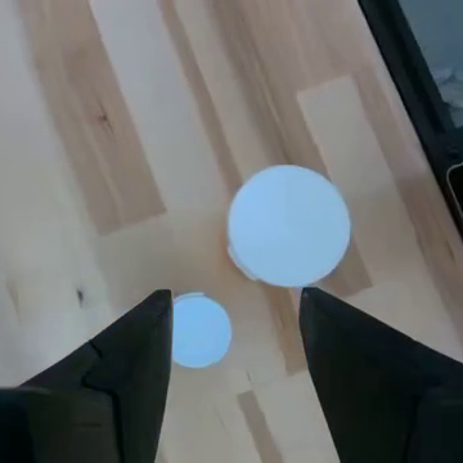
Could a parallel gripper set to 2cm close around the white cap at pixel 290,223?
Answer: Nope
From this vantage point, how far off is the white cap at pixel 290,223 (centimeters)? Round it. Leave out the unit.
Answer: 15
